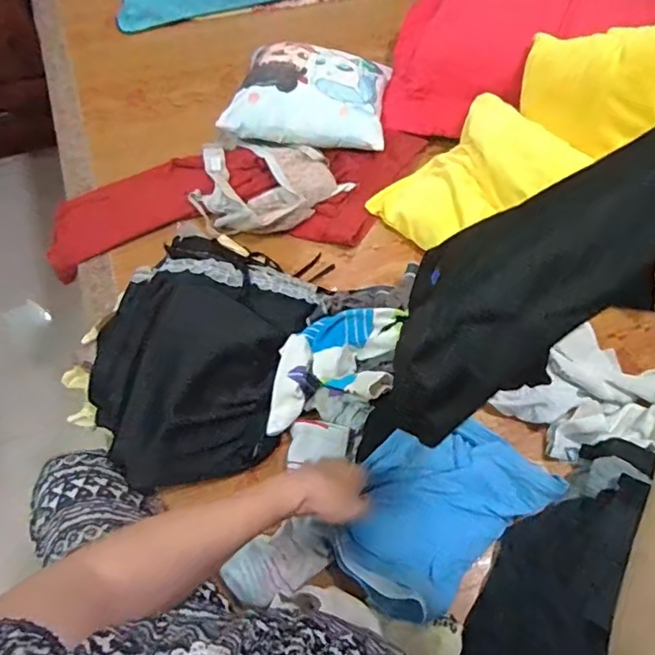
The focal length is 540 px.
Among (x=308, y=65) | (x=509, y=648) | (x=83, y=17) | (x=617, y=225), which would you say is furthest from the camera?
(x=83, y=17)

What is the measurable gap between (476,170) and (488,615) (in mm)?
671

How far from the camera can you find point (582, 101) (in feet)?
2.632

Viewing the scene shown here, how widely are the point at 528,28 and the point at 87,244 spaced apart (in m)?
0.879

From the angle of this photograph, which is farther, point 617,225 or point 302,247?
point 302,247

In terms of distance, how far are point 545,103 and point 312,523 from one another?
2.403 feet

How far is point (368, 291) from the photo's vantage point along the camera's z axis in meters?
0.885

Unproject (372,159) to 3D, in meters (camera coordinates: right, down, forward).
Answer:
(0.082, -0.307, 0.998)

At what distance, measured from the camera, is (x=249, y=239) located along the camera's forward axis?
940mm

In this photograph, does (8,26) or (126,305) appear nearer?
(126,305)

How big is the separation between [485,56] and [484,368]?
854 millimetres

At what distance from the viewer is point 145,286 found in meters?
0.802

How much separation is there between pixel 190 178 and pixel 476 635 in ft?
2.746

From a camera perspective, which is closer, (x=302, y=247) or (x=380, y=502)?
(x=380, y=502)

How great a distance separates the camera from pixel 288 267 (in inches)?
35.95

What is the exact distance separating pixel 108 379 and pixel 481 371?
0.516 m

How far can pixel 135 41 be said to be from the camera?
1.256 meters

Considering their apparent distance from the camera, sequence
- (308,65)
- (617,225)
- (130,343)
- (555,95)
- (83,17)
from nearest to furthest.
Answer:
(617,225) → (130,343) → (555,95) → (308,65) → (83,17)

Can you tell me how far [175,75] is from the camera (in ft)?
4.004

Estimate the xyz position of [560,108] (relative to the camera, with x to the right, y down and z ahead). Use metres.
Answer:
(0.358, -0.337, 0.840)

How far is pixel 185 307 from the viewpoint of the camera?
2.503 ft

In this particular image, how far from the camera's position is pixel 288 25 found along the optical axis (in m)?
1.303

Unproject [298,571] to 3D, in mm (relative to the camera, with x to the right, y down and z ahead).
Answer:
(-35, 300, 654)
